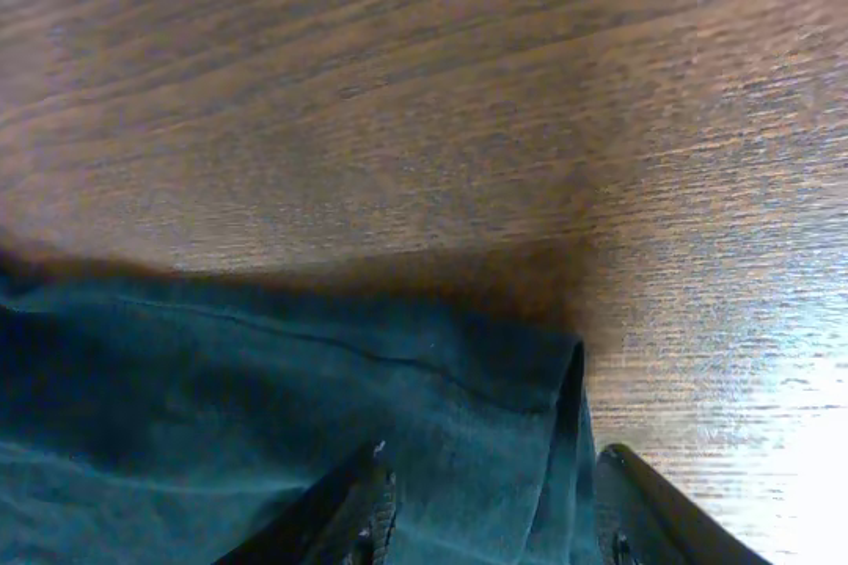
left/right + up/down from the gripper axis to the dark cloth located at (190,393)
8.9 cm left / 2.1 cm down
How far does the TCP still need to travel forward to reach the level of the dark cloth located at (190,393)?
4.9 cm
